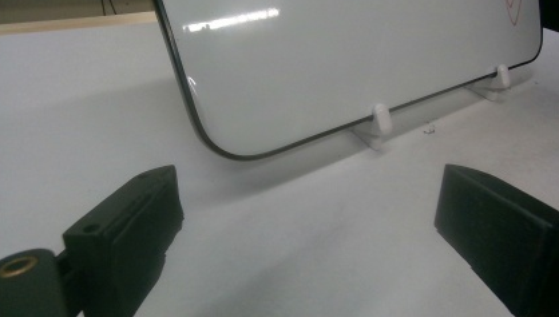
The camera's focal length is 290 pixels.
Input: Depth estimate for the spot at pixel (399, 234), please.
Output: 17.7 cm
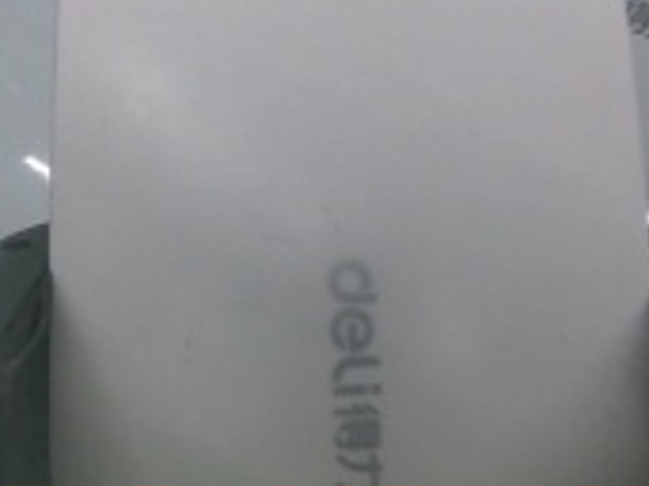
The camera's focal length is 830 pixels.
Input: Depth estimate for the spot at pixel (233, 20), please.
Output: 8.3 cm
